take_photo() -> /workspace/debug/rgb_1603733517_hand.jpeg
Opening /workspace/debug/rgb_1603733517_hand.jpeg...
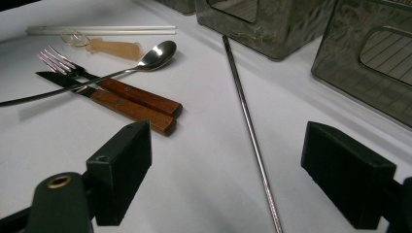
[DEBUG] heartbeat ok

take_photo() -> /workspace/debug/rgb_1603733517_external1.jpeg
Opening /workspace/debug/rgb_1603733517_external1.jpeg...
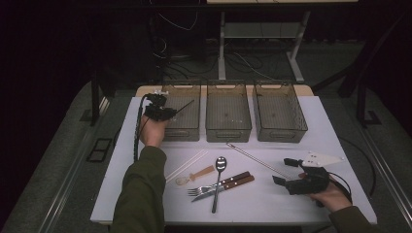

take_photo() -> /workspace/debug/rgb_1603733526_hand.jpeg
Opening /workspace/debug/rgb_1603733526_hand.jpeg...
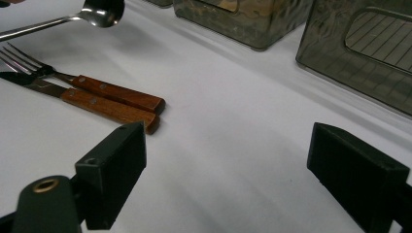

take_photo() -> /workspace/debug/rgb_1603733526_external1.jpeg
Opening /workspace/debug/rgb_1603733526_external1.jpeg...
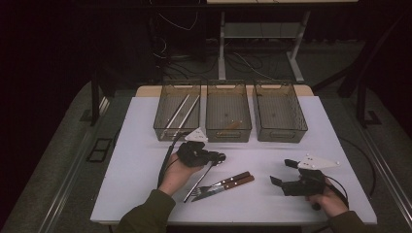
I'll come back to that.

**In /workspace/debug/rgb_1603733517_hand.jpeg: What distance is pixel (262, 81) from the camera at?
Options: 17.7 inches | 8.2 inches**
8.2 inches

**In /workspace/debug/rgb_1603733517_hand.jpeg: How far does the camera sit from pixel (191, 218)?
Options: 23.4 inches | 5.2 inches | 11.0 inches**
5.2 inches

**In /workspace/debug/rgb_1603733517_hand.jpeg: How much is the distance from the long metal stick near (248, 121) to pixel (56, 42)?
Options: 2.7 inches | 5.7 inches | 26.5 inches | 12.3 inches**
12.3 inches

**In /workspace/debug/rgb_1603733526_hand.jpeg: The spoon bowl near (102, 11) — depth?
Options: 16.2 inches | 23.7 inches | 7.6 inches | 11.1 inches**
7.6 inches

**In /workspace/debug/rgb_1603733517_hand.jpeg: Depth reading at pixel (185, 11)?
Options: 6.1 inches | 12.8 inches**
12.8 inches

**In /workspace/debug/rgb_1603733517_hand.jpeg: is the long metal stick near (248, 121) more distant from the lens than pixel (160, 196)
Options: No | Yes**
Yes

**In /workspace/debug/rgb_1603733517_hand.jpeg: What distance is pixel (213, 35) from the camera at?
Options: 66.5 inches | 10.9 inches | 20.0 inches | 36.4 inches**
10.9 inches

